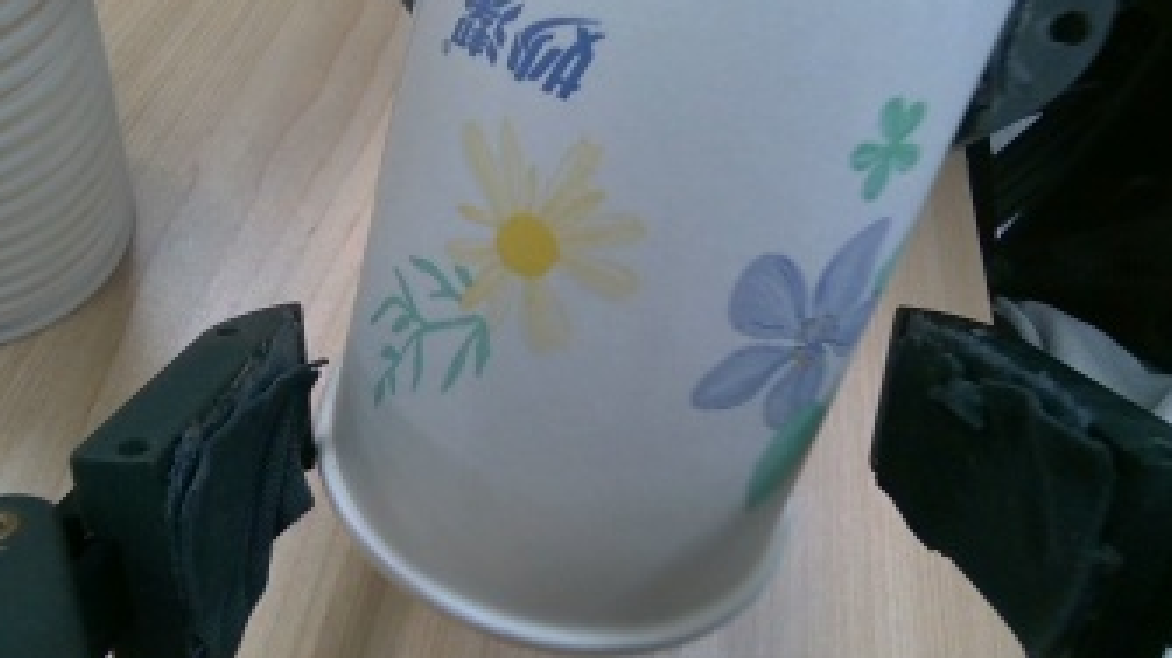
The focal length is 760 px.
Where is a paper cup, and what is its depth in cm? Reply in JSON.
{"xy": [683, 92], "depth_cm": 6.5}
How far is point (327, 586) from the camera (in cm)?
15.8
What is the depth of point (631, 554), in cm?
9.4
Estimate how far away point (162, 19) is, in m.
0.220
